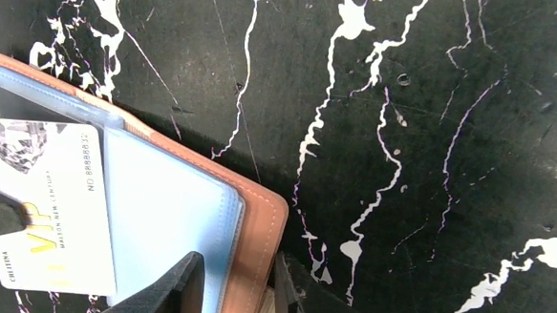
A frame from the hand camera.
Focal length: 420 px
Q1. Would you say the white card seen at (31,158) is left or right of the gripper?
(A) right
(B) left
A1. (B) left

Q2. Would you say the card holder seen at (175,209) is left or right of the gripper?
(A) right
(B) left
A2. (B) left

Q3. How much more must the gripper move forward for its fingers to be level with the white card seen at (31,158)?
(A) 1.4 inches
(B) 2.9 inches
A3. (A) 1.4 inches

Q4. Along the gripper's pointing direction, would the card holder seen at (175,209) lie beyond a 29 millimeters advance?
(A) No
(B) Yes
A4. (A) No

